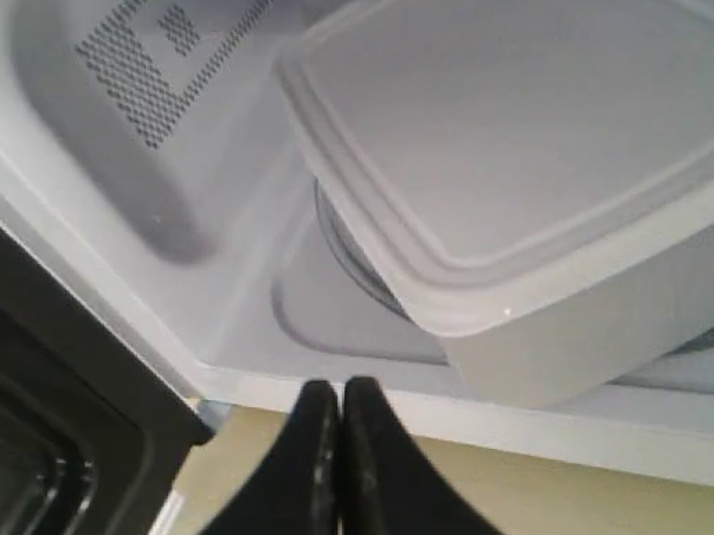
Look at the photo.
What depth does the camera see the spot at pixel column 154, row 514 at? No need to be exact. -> 273 mm
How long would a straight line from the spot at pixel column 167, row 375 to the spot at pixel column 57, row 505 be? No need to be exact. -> 59 mm
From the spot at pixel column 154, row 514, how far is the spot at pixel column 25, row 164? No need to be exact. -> 144 mm
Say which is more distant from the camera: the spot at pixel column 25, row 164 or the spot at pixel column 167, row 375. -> The spot at pixel column 167, row 375
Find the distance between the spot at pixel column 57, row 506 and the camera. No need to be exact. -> 248 mm
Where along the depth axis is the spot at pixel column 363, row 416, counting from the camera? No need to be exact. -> 101 mm
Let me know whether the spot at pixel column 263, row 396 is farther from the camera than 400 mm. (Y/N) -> N
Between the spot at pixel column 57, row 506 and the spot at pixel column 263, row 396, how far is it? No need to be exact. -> 82 mm
